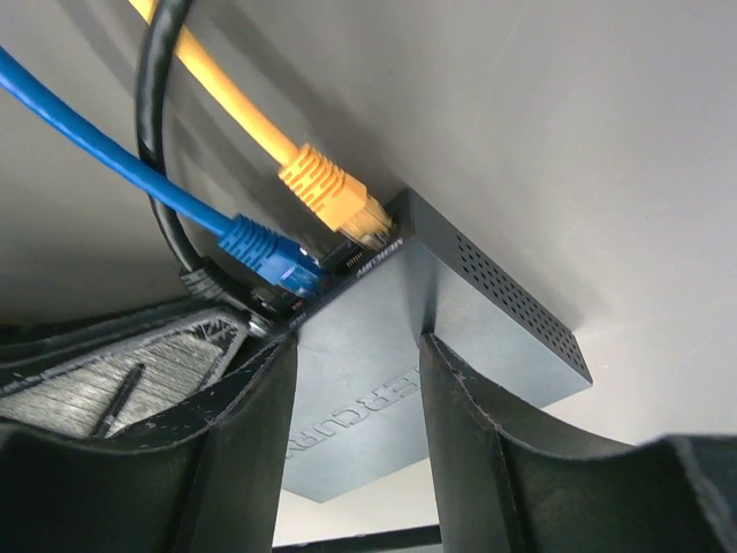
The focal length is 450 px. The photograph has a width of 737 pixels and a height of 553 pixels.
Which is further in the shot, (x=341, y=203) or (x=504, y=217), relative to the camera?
(x=504, y=217)

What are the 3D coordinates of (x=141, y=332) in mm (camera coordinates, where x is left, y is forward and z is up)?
(72, 142, -16)

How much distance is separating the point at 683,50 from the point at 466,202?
0.065m

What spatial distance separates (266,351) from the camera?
0.405 feet

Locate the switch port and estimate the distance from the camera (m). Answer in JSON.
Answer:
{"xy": [276, 305], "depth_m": 0.158}

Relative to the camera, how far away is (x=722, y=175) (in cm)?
13.4

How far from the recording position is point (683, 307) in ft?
0.568

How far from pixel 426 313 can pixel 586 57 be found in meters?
0.082

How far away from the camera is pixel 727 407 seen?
0.221m

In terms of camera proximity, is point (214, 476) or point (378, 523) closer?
point (214, 476)

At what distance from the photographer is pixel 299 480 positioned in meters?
0.208

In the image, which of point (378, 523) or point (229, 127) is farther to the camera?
point (378, 523)

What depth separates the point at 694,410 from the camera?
0.224 meters

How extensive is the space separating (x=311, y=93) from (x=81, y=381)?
11.2cm

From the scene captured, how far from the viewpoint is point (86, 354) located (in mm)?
137

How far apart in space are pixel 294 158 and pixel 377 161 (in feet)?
0.092

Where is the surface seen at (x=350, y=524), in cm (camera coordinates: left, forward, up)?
(1.3, 33.8, -18.4)

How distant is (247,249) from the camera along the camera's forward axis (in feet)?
0.431
